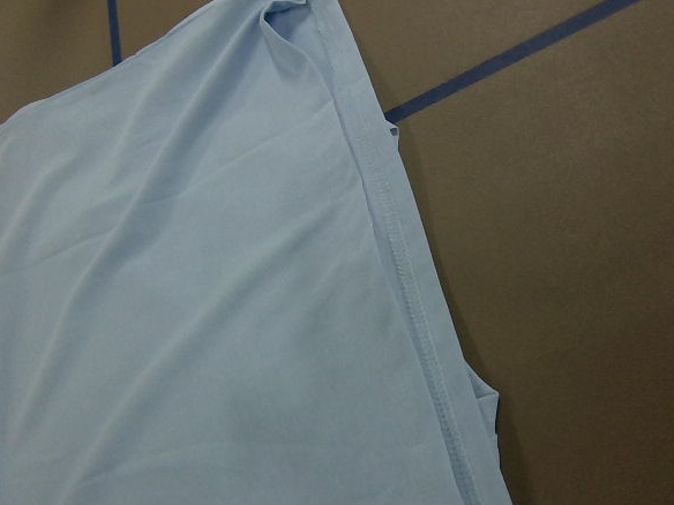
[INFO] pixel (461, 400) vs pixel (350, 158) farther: pixel (350, 158)
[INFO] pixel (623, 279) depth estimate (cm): 24.3
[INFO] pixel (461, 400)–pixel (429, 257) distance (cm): 7.6
